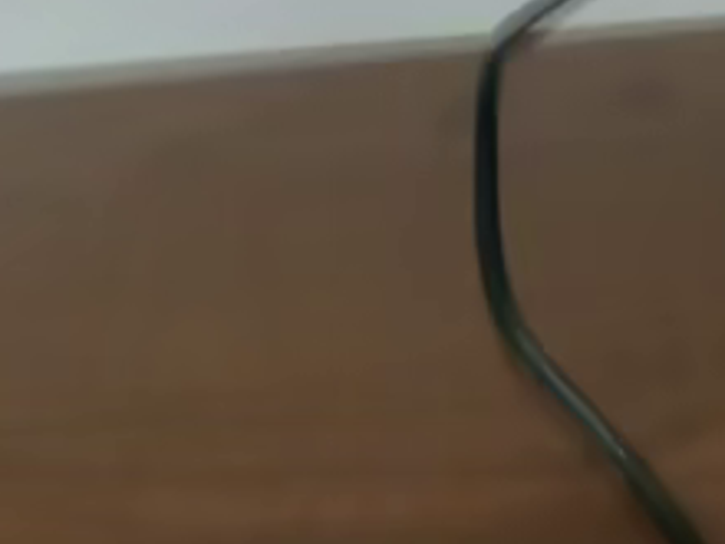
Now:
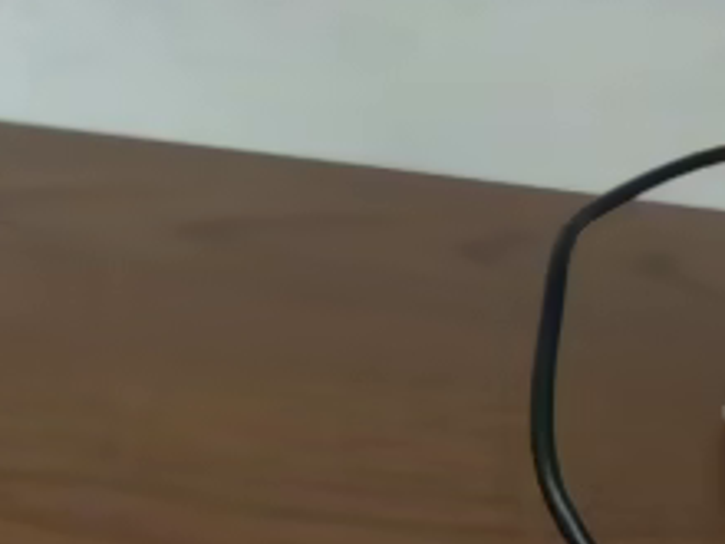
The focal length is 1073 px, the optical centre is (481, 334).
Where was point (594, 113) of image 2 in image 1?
out of view
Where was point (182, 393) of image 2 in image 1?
[168, 321]
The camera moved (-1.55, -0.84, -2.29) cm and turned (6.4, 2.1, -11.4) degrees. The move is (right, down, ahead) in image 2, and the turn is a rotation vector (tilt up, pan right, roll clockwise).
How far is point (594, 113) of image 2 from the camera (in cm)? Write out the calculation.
In image 1: out of view, so can't triangulate
Depth ≈ 60.9 cm
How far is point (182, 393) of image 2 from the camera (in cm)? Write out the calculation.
In image 1: (168, 321)
Lens distortion: small
With the camera's turn undone = (168, 321) rotated by (-6.4, -2.1, 11.4) degrees = (121, 374)
Parallax in x = 121 - 182 = -61 px
Pixels from centre = 121 - 481 = -360 px
Depth = (focal length · move right - pixels from centre · move ahead) / parallax = (1073 · (-1.55) - (-360) · (-2.29)) / (-61) = (-1663.15 - 824.4) / (-61) = -2487.55 / (-61) = 40.8 cm
